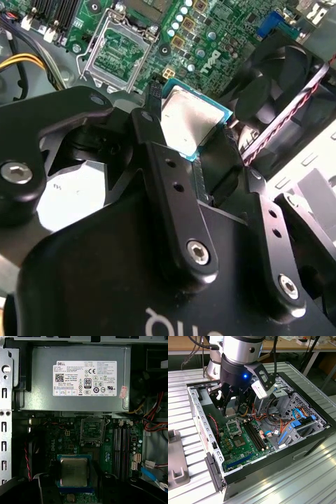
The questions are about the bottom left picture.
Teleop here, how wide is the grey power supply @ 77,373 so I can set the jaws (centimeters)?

Close to 8.0 cm.

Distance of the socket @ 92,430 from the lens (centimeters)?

Estimated at 31.4 cm.

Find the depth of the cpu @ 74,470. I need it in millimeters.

Roughly 159 mm from the viewpoint.

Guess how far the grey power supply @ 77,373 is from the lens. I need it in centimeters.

I'd say 17.0 cm.

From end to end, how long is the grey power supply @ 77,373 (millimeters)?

I'd put the grey power supply @ 77,373 at 119 mm.

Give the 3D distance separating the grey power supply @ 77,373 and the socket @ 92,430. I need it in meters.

0.169 m or so.

